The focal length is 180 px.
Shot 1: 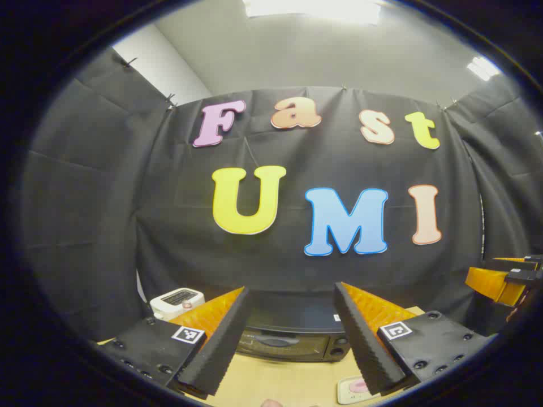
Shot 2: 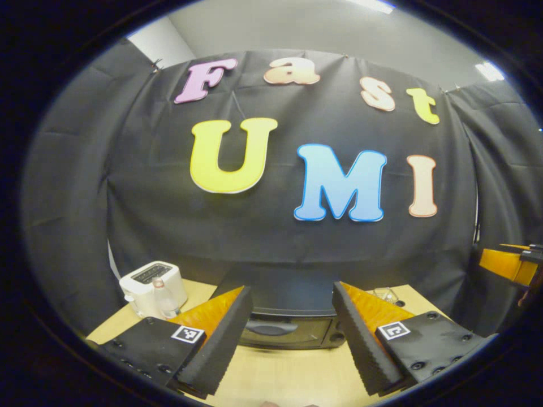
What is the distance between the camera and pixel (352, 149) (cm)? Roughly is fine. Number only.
67
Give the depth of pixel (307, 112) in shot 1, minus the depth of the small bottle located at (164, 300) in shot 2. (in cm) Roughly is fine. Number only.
46
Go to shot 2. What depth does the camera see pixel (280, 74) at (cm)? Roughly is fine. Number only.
66
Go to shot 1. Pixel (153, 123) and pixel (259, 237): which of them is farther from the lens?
pixel (153, 123)
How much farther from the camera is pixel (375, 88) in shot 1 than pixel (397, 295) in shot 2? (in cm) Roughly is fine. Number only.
119
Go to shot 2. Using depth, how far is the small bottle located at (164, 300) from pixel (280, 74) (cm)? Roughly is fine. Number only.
109
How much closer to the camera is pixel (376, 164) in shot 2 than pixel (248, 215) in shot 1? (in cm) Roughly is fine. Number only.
15
